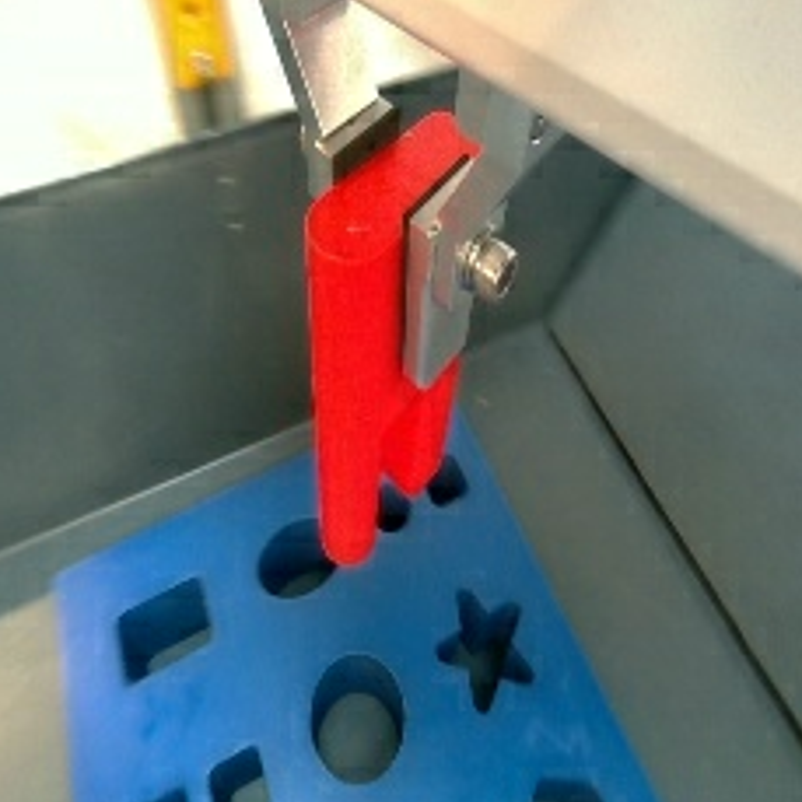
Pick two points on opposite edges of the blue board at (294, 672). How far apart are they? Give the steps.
Physical span ~ 23.6 cm
Edges: (68, 690), (574, 650)
Apparent span = sqrt((574 - 68)**2 + (690 - 650)**2) = 508 px
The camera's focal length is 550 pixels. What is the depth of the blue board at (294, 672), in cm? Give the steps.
Depth = focal length * physical span / apparent span = 550 * 23.6 / 508 = 25.6 cm
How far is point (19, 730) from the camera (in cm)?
28.8
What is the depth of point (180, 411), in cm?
33.8
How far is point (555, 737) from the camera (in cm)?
24.2
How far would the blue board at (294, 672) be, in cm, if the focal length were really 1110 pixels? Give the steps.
Depth = focal length * physical span / apparent span = 1110 * 23.6 / 508 = 51.6 cm
